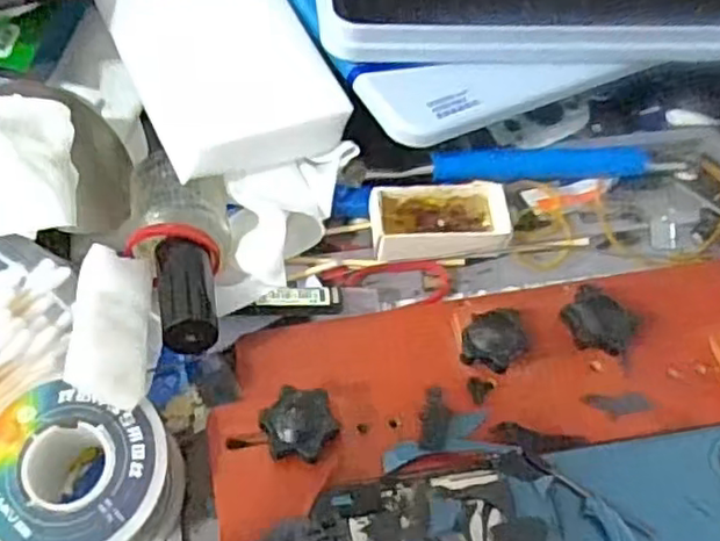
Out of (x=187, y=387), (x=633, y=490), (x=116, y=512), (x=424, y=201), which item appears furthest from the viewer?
(x=424, y=201)

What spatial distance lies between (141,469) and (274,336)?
0.219ft

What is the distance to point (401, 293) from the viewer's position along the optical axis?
0.903 ft

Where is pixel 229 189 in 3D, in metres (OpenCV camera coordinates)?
(-0.046, -0.028, 0.265)

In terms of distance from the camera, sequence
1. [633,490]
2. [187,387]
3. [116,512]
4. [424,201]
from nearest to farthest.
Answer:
[116,512] < [633,490] < [187,387] < [424,201]

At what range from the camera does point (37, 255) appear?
229 millimetres

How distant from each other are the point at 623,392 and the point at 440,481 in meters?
0.071

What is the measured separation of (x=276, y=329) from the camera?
0.256 m

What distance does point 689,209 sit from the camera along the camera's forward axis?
300 mm

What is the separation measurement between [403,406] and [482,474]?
0.107 feet

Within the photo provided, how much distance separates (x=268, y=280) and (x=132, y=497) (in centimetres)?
8.4

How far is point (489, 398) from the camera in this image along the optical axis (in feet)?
0.808

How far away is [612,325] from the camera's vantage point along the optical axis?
24.4cm

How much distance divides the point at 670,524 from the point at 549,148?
0.148 m

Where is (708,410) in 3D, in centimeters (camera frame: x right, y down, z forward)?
(11.1, 4.5, 24.6)

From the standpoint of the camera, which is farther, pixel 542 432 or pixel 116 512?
pixel 542 432

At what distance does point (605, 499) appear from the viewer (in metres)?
0.222

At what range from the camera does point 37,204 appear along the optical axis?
9.29 inches

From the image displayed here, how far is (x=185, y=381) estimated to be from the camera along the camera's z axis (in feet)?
0.820

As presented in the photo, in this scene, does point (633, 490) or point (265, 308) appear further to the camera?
point (265, 308)

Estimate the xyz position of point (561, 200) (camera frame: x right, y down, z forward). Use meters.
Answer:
(0.076, -0.026, 0.292)

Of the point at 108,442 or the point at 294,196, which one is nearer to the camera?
the point at 108,442

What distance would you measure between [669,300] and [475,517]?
114mm
